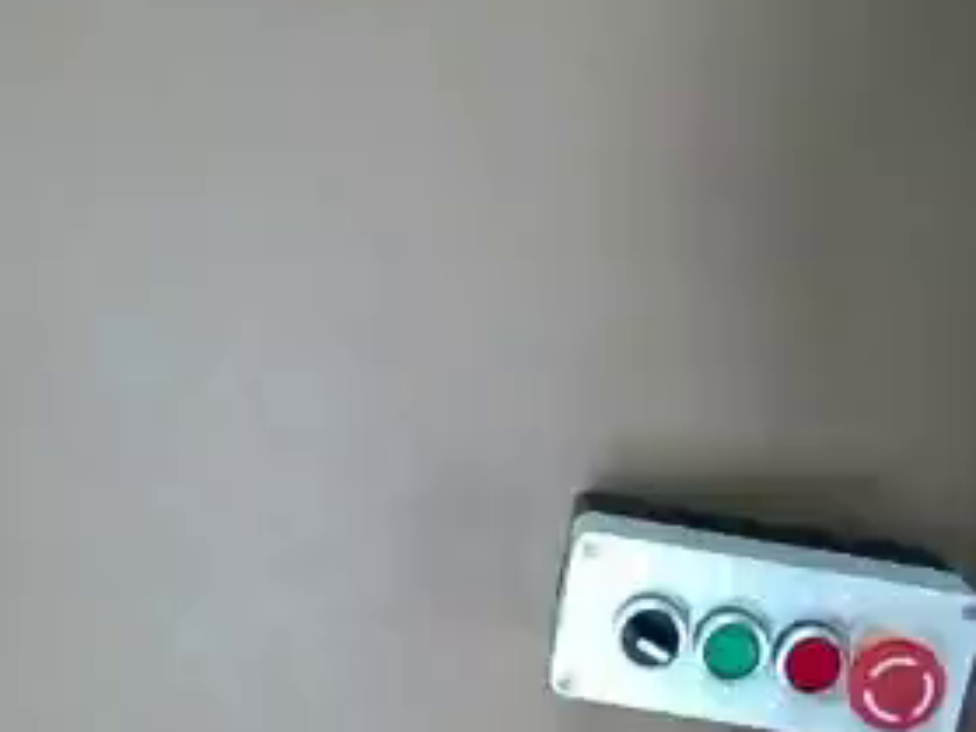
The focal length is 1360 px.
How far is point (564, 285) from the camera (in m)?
0.590
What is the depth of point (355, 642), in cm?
62.5
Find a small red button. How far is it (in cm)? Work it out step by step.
Pixel: (897, 688)
Edges: (851, 684), (946, 684)
Size in the image = 946 - 851 = 95 px
Real size ≈ 3.8 cm
Depth = focal length * real size / size in the image = 1360 * 3.8 / 95 = 54.4 cm
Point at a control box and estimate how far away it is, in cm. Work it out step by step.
Pixel: (694, 618)
Edges: (562, 592), (973, 661)
Size in the image = sqrt((973 - 562)^2 + (661 - 592)^2) = 417 px
Real size ≈ 17.1 cm
Depth = focal length * real size / size in the image = 1360 * 17.1 / 417 = 55.8 cm
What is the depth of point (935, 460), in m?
0.606
